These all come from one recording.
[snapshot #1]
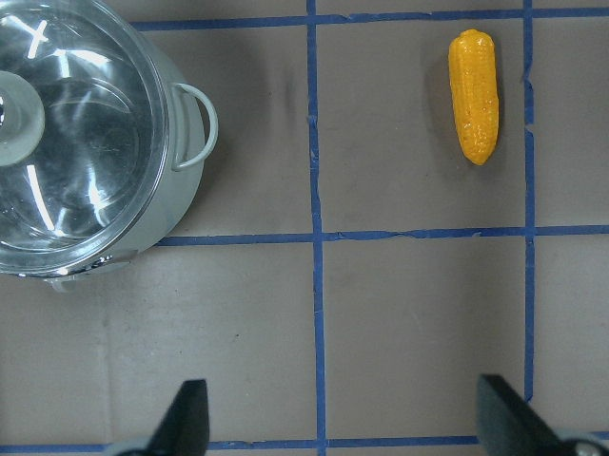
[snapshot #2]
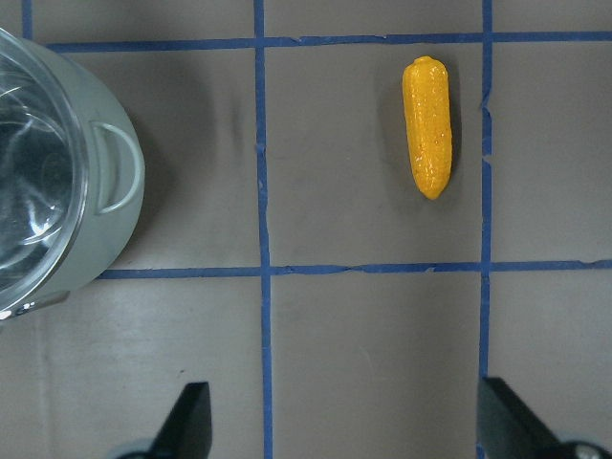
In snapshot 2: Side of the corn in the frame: right.
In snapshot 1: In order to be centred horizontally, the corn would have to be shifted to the left.
